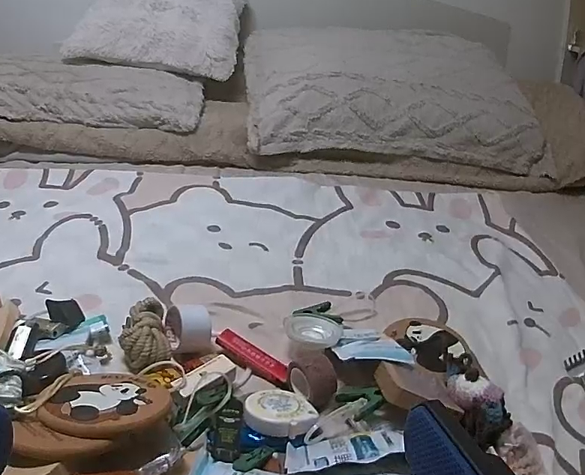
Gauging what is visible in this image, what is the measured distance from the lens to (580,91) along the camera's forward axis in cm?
119.8

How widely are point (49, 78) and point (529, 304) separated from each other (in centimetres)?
95.5

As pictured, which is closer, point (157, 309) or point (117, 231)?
point (157, 309)

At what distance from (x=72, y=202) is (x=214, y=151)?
300mm

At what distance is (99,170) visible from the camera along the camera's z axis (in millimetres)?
757

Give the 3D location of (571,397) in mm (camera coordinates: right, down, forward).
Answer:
(298, 155, 398)

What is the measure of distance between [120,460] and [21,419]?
74 mm

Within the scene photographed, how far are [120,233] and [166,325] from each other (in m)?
0.22

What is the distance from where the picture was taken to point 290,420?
0.32 meters

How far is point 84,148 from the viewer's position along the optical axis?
0.81m

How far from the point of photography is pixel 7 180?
2.261 ft

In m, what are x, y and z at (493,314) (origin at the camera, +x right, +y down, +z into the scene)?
(0.242, 0.086, 0.512)

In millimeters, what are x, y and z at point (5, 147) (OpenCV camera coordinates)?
(-556, -189, 777)

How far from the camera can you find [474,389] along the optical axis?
0.33m

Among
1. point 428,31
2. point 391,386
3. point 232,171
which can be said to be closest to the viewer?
point 391,386

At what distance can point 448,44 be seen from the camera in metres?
1.07

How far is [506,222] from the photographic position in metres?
0.73

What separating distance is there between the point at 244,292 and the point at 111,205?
10.83 inches

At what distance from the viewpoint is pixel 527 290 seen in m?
0.57

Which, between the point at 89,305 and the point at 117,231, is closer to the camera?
the point at 89,305

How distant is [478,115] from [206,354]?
80.4 cm

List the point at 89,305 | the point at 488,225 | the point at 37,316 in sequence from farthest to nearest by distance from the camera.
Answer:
the point at 488,225 > the point at 89,305 > the point at 37,316

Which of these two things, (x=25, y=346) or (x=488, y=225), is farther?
(x=488, y=225)
